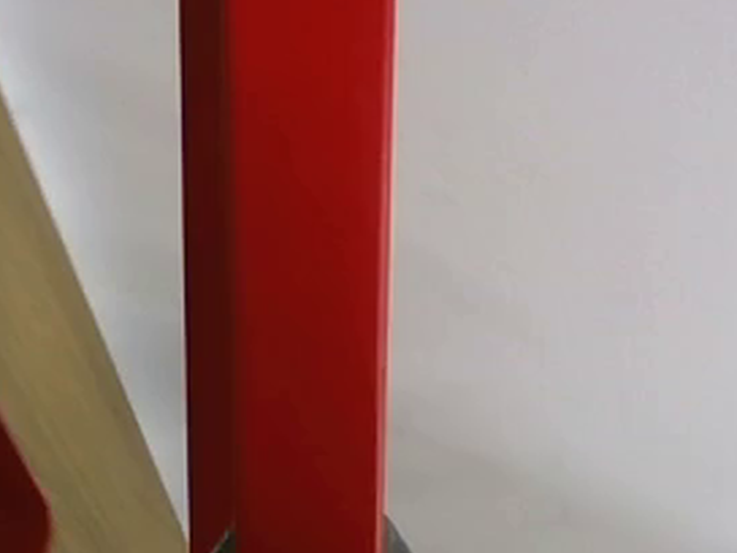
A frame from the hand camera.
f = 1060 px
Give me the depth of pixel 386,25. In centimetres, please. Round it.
8 cm.
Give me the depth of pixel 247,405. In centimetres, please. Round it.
8 cm.
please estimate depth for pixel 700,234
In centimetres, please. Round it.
51 cm.
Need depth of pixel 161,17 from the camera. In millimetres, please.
465 mm.
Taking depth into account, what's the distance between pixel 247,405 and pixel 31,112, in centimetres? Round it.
43 cm.
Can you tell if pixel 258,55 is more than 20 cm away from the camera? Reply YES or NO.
NO.
